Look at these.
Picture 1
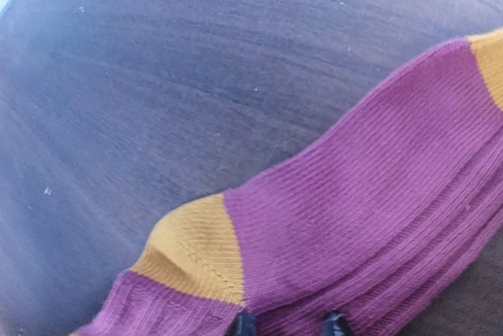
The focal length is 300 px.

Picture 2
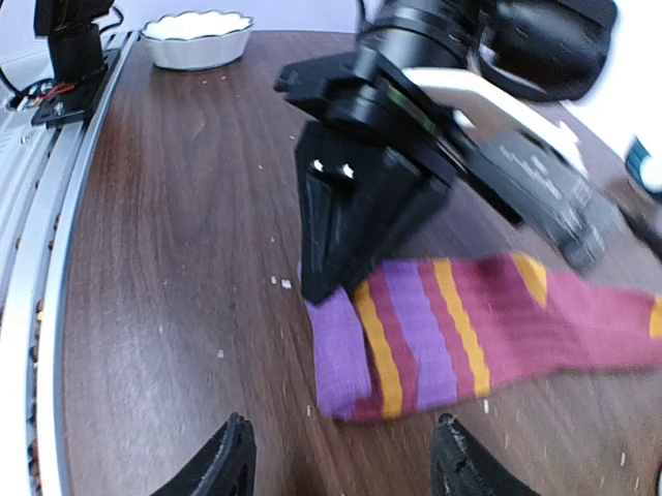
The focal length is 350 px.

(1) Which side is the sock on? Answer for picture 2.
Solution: Right
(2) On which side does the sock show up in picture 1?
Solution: Right
